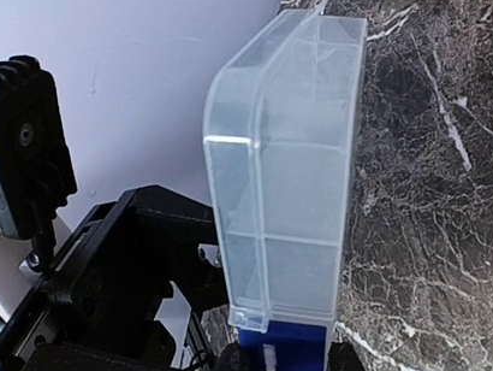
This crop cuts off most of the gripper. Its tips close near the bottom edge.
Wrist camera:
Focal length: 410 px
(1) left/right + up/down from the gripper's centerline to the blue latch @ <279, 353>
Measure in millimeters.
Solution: 2mm to the left and 9mm up
